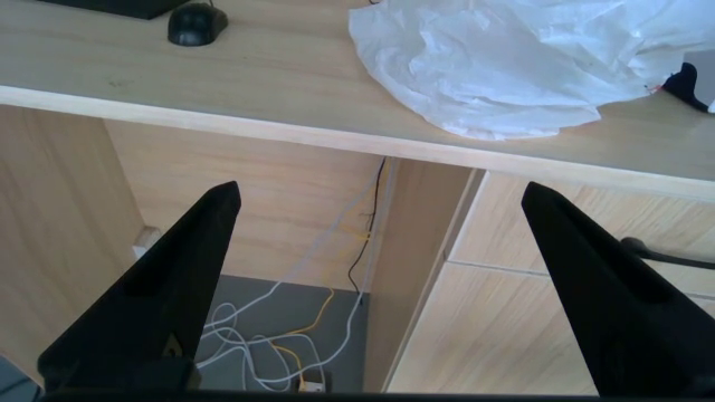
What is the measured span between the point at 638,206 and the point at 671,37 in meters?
0.14

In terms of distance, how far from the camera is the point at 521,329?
0.47 m

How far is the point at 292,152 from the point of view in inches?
34.68

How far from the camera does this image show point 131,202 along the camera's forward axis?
3.322ft

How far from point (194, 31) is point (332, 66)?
14.6 centimetres

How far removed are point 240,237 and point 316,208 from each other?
282 mm

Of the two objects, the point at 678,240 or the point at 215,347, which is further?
the point at 215,347

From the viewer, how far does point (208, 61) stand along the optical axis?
356 mm

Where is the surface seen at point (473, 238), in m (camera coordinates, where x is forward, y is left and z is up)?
(0.361, -0.112, -0.031)

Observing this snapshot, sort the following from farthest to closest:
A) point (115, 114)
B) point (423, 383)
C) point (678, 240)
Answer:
point (423, 383), point (678, 240), point (115, 114)

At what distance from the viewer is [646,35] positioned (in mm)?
238

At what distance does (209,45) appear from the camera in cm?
38.9

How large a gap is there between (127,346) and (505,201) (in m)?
0.31

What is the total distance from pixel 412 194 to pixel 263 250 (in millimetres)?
660

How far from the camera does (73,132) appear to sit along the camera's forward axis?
2.556 ft

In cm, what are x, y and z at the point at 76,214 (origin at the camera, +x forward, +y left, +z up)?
(83.2, 64.7, -1.9)

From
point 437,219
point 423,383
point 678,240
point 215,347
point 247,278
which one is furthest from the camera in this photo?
point 247,278

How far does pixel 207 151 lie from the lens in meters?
0.90

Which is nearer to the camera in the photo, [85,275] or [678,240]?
[678,240]

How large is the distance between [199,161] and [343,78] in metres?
0.68

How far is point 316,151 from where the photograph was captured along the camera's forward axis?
0.88 m

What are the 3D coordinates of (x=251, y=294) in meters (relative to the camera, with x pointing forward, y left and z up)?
(1.198, 0.348, -0.286)

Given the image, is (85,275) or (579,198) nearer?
(579,198)
